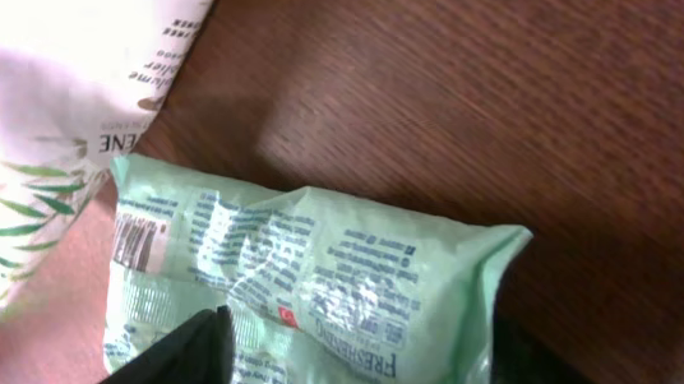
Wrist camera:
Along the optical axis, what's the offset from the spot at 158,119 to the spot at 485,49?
-6.3 cm

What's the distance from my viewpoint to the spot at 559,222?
8.7 cm

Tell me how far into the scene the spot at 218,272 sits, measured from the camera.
10.2 cm

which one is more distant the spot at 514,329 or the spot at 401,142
the spot at 401,142

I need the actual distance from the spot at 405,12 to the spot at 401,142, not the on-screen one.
3.1 cm

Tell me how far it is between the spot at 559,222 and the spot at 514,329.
2.5 cm

